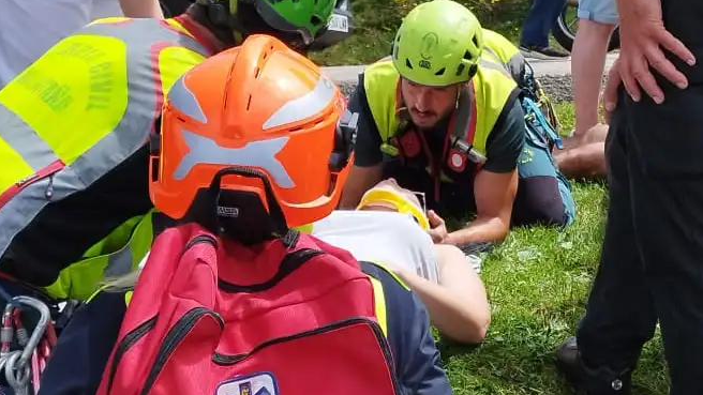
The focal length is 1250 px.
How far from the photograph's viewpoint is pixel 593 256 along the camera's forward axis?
14.5 ft

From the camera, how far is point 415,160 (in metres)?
4.82

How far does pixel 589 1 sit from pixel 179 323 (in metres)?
3.52

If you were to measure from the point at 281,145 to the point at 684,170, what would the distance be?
0.85m

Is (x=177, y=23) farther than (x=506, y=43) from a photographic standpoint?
No

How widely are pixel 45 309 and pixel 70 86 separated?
1.58 feet

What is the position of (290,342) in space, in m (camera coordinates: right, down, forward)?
(-0.09, 0.23, 1.97)

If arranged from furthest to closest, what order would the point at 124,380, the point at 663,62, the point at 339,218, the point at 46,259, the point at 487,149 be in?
1. the point at 487,149
2. the point at 339,218
3. the point at 46,259
4. the point at 663,62
5. the point at 124,380

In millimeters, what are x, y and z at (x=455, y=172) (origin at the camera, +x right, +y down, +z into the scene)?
(400, -94, 4741)

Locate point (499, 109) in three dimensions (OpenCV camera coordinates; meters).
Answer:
(0.54, -0.32, 4.50)

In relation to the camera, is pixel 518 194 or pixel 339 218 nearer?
pixel 339 218

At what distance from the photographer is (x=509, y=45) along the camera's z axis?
203 inches

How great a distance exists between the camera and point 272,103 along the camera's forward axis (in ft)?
6.80

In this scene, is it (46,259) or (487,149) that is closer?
(46,259)

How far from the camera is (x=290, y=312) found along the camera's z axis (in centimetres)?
199

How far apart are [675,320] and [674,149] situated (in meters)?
0.37

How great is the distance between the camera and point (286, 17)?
2.85 metres

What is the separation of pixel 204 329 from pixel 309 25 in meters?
1.12

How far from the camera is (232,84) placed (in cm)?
209

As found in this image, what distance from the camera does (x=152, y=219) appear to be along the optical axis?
288 cm

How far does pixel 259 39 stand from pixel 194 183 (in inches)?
13.0

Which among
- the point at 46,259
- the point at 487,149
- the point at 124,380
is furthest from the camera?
the point at 487,149

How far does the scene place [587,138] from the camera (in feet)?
17.7
